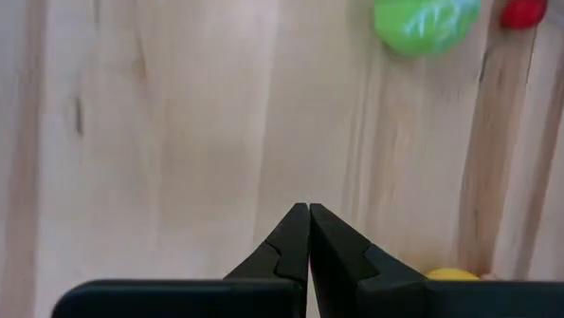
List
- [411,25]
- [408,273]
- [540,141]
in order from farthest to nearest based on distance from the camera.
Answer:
[540,141]
[411,25]
[408,273]

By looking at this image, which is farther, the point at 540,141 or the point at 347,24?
the point at 540,141

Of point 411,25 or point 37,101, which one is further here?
point 411,25

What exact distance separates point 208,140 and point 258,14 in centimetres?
5.8

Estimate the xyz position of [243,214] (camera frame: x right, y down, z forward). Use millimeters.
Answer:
(-18, 25, 142)

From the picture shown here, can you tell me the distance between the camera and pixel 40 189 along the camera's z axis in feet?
0.373

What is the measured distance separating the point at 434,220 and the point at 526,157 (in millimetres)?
87

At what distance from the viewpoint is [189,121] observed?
0.423 ft

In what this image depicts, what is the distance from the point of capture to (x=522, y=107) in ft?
0.650

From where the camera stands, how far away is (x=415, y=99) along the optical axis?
0.168 meters

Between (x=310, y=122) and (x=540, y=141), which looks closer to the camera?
(x=310, y=122)

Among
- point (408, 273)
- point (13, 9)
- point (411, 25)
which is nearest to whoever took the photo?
point (408, 273)

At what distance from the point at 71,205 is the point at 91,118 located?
0.113ft

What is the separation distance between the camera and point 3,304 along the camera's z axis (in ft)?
0.373

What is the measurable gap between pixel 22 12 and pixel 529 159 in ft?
0.925

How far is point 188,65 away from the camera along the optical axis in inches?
4.98

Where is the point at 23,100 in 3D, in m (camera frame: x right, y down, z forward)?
(-0.092, -0.021, 0.109)

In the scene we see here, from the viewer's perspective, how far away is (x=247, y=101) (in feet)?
0.447

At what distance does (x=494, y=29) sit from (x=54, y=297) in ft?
0.855

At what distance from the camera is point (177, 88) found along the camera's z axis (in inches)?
4.97

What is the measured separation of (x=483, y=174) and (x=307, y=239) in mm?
169

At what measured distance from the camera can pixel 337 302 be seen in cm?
7.0

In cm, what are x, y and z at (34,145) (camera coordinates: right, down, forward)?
(-9.0, -0.5, 11.2)
